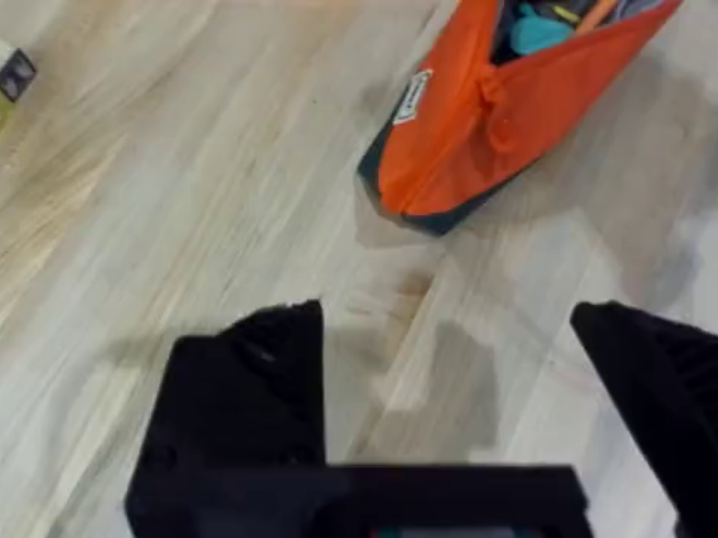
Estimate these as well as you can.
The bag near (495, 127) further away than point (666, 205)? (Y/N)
N.
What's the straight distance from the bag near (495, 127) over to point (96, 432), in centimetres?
29.8cm.
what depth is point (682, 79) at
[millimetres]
434mm.
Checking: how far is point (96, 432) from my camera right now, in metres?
0.324m.
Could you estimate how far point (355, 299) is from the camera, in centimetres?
36.3cm.
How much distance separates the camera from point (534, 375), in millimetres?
371mm.
